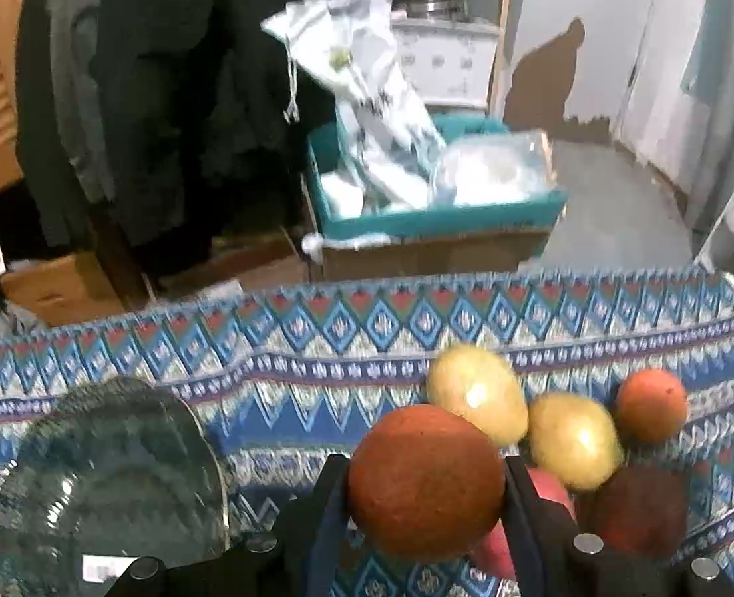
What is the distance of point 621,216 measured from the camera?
119.6cm

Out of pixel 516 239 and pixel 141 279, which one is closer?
pixel 516 239

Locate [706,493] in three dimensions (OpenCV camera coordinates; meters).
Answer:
(0.295, 0.161, 0.234)

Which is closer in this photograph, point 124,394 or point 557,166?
point 124,394

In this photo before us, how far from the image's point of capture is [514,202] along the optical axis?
52.6cm

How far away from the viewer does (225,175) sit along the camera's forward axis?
2.012ft

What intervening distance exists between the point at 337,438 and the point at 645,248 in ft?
4.04

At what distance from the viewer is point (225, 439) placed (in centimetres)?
27.5

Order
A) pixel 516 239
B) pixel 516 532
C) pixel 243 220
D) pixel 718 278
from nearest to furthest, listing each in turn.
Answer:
pixel 516 532 < pixel 718 278 < pixel 516 239 < pixel 243 220

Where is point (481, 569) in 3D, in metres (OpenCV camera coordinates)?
(0.065, 0.161, 0.199)

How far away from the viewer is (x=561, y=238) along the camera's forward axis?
1080 mm

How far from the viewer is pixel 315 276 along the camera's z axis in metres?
0.64

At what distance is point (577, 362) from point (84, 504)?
455 millimetres

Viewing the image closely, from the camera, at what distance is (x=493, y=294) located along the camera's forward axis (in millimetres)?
364

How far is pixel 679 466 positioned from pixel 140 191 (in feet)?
2.29

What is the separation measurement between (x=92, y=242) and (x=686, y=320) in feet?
3.21

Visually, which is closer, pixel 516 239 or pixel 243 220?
pixel 516 239

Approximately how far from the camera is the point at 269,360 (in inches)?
11.89

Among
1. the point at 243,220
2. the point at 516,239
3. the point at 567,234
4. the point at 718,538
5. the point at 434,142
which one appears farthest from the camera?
the point at 567,234

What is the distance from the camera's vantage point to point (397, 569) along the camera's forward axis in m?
0.22

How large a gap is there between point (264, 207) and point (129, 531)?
68.4 centimetres

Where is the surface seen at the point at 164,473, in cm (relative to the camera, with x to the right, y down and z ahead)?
(-15.7, 12.3, 26.1)

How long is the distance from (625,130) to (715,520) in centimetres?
187.6
